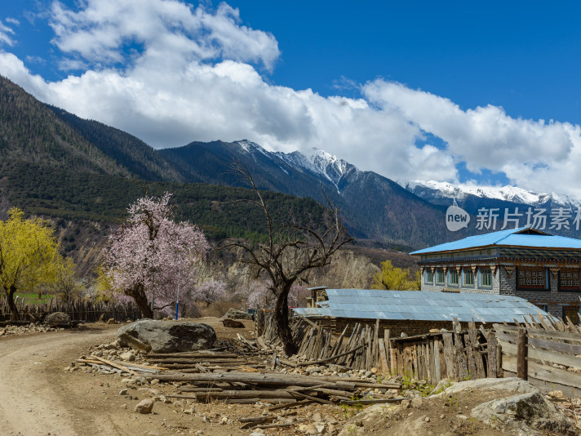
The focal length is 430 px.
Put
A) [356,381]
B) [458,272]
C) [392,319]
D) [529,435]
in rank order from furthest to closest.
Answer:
[458,272], [392,319], [356,381], [529,435]

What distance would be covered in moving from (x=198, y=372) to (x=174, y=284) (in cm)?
1597

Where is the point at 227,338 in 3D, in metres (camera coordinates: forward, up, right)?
(20.38, -5.74, -3.01)

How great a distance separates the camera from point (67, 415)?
337 inches

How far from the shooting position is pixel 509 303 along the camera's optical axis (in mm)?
23346

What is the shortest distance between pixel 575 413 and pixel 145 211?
21.4m

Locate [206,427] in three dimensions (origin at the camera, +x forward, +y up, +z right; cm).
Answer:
(853, -417, -166)

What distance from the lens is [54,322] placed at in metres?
23.2

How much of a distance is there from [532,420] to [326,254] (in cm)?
1002

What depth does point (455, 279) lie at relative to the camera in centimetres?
3909

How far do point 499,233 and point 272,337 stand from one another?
2665 centimetres

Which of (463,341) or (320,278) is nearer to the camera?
(463,341)

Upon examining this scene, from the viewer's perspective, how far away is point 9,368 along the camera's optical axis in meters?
12.8

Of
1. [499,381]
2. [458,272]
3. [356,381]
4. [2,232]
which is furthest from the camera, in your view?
[458,272]

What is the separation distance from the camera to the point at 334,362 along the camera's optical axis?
49.6 feet

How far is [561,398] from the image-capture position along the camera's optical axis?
28.3 ft

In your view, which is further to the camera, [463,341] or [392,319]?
[392,319]

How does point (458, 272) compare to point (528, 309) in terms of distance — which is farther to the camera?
point (458, 272)

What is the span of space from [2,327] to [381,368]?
62.2ft

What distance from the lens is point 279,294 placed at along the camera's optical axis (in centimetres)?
1697

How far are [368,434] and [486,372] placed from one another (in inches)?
229

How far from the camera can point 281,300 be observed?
663 inches

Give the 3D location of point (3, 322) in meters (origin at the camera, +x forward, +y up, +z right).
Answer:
(21.71, -5.23, -14.37)
